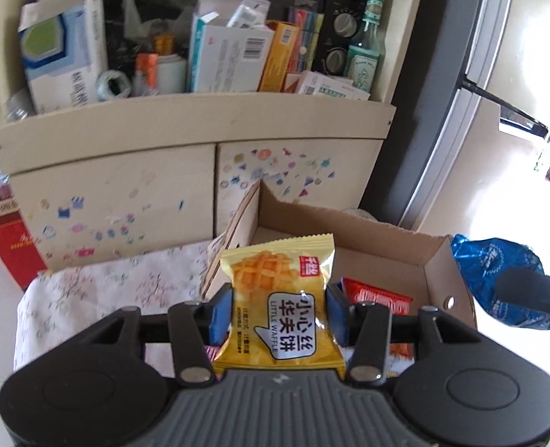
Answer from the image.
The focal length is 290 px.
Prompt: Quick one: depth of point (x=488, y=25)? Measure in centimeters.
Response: 25.4 centimeters

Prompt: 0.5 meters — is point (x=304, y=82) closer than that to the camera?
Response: yes

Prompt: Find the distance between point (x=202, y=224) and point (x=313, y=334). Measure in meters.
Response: 0.301 meters

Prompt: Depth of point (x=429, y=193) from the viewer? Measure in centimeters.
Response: 44.2 centimeters

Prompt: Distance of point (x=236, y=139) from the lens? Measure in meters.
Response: 0.332 meters

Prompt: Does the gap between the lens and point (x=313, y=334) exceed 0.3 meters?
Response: no

